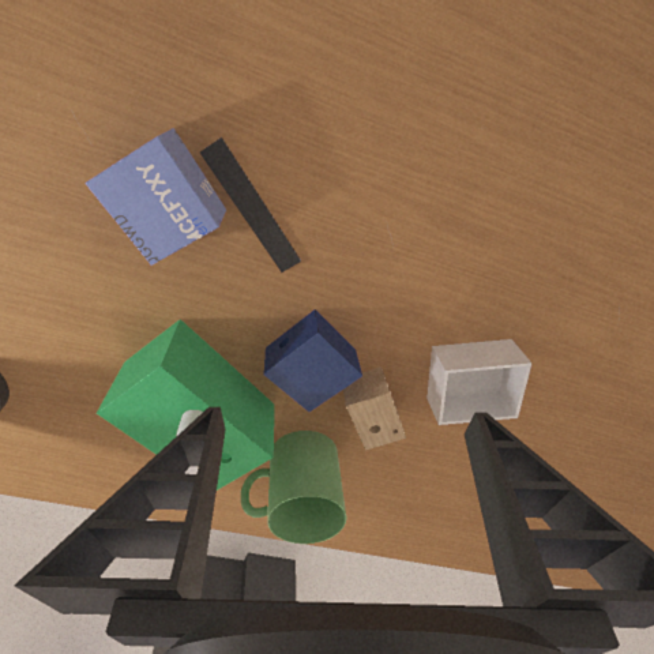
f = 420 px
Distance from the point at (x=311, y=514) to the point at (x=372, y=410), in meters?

around 0.159 m

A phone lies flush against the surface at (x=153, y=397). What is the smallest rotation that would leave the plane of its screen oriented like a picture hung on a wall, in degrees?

around 90 deg

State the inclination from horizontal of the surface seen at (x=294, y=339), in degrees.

around 90 deg

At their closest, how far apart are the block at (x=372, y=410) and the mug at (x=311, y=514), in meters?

around 0.042 m

